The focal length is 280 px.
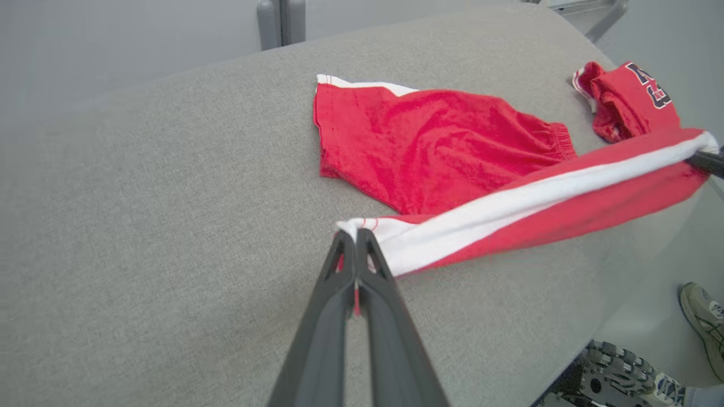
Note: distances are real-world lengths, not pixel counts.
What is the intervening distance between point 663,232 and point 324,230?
1.531 feet

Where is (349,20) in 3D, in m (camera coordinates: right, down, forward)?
(-0.040, -0.511, 0.718)

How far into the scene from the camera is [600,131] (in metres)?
0.39

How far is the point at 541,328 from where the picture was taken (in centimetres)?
27.8

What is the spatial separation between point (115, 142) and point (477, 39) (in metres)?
0.51

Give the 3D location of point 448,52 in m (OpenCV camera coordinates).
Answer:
(0.125, -0.240, 0.405)

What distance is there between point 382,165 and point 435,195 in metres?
0.06

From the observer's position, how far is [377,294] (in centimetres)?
7.4

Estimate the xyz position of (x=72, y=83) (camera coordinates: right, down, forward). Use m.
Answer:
(-0.558, -0.251, 0.493)

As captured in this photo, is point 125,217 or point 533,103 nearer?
point 125,217

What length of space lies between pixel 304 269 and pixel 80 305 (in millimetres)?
176

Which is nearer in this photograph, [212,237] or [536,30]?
[212,237]

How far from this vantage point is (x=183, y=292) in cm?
22.1

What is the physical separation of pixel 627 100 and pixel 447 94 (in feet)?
0.91

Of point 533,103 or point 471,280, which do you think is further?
point 533,103

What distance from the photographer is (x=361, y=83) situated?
337 millimetres

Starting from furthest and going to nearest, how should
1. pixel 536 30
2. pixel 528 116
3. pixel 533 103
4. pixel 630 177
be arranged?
pixel 536 30, pixel 533 103, pixel 528 116, pixel 630 177

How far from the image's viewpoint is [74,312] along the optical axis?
20.3 cm

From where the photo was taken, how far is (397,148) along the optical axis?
0.992 feet

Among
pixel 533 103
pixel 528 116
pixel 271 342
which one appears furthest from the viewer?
pixel 533 103

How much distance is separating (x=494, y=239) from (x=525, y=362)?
0.688ft

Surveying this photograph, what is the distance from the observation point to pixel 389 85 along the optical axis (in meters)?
0.34

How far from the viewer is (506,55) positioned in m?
0.43
